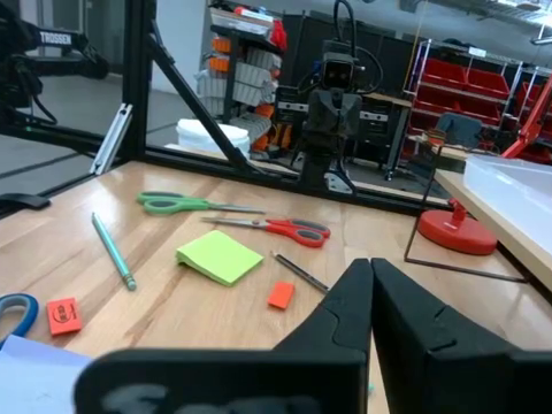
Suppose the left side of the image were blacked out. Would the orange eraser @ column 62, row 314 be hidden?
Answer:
Yes.
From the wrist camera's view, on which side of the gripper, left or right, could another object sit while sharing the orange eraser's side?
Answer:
Left.
